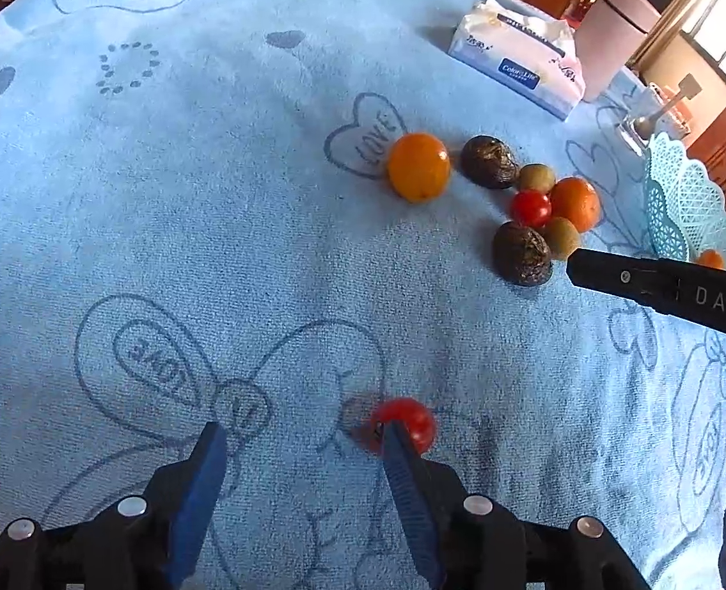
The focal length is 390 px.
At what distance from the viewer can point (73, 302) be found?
152mm

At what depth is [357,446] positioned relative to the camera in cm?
16.4

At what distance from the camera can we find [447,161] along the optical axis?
0.21 meters

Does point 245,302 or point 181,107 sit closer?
point 245,302

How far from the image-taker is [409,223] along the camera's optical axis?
22.0cm

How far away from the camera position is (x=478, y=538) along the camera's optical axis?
6.9 centimetres

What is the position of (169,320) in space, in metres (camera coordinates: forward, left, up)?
(0.164, 0.088, -0.011)

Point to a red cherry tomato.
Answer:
[408, 420]

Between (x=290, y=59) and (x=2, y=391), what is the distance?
0.28 m

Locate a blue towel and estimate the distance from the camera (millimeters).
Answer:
(117, 196), 179 millimeters

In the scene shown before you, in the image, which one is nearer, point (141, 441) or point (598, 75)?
point (141, 441)

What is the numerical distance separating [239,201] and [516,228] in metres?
0.16

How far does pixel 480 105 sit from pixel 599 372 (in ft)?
0.71

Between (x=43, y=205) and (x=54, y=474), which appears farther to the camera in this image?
(x=43, y=205)

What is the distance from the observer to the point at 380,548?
0.479ft

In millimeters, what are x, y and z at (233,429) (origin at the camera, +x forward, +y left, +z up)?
(153, 54, -57)

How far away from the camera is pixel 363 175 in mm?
225

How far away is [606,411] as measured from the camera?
0.21m

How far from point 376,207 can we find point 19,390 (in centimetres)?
20.9
